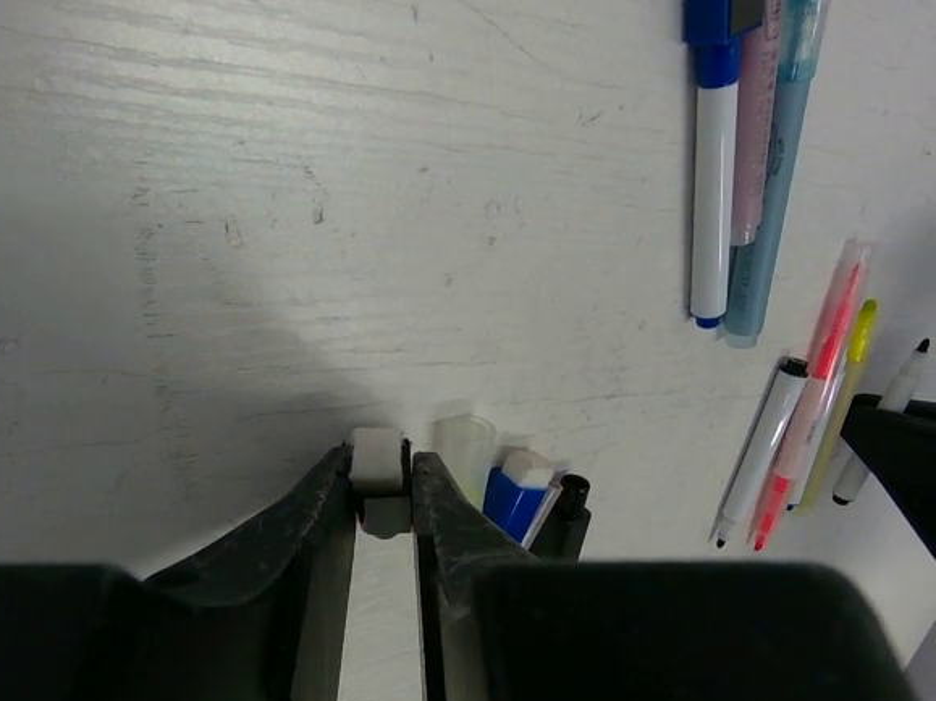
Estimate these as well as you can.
Aligning the TCP with the pink pen @ <847, 278> requires a shift to the right.
With the gripper as reference, the yellow highlighter @ <865, 319> sits to the right.
Seen from the camera, the pink pen @ <847, 278> lies at a depth of 23.9 centimetres.
In this image, the depth of the yellow highlighter @ <865, 319> is roughly 25.2 centimetres.
